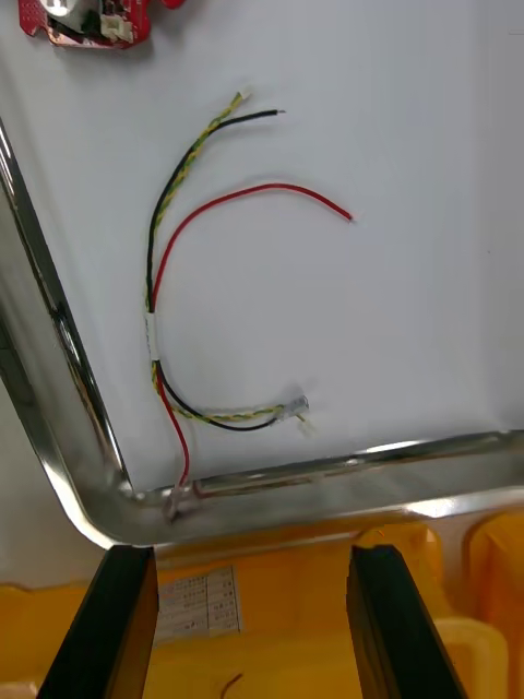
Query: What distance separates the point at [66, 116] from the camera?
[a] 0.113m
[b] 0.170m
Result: [b]
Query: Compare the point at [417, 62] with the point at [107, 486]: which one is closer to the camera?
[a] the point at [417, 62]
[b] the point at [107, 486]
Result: [a]
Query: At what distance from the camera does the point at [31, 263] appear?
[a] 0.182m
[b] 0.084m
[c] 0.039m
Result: [a]
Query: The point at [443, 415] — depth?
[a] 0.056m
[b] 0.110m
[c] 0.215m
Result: [c]
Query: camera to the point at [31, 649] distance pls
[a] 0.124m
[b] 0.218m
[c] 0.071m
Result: [b]
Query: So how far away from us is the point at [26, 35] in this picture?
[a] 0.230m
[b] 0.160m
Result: [b]
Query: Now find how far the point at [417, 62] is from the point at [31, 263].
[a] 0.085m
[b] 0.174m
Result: [b]
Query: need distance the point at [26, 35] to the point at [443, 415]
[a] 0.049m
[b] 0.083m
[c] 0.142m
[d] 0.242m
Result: [d]
